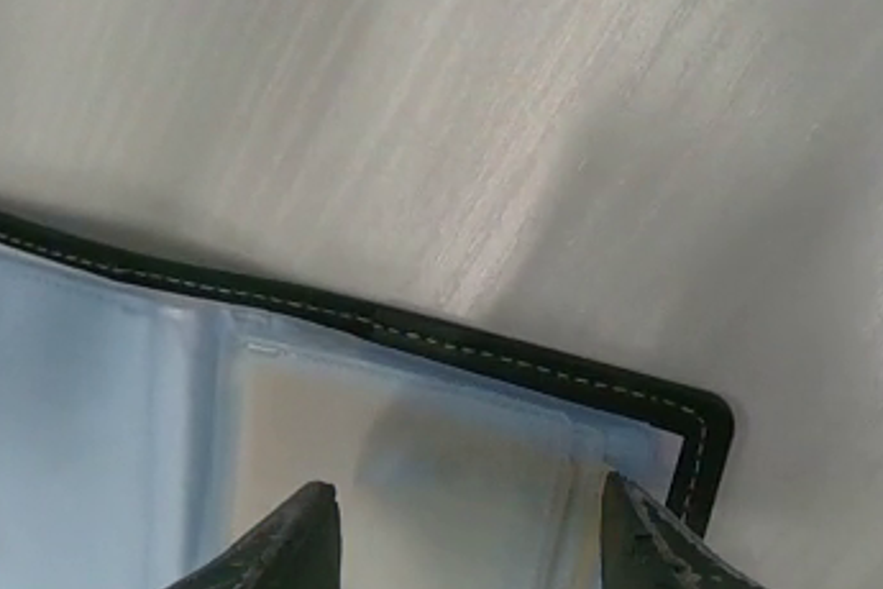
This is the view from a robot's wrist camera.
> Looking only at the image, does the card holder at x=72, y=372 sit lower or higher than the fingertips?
In the image, the card holder at x=72, y=372 appears higher than the fingertips.
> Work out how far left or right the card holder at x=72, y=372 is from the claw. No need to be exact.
I need to move sideways to line up with the card holder at x=72, y=372, and the move is 7 cm left.
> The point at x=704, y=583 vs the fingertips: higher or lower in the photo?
In the photo, the point at x=704, y=583 appears lower than the fingertips.
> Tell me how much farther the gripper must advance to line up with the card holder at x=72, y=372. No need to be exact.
The fingertips would draw even with the card holder at x=72, y=372 after a forward move of 3 cm.
